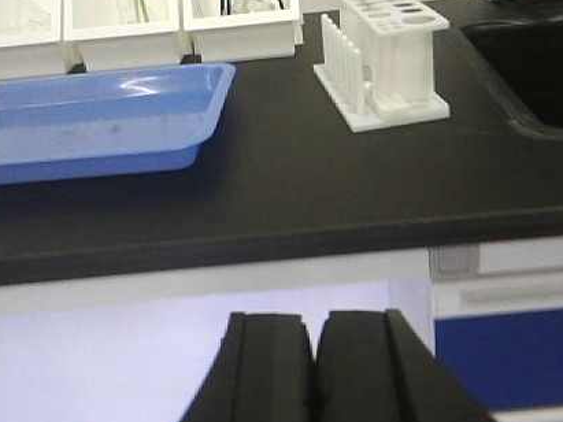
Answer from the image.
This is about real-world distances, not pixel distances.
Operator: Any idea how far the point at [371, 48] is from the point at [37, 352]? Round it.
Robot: about 70 cm
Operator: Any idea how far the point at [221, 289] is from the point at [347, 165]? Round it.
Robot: about 16 cm
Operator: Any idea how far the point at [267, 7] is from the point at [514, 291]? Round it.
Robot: about 61 cm
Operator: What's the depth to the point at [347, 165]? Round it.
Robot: about 60 cm
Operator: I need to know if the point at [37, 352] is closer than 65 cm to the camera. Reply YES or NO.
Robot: NO
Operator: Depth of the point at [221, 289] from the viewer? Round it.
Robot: about 54 cm
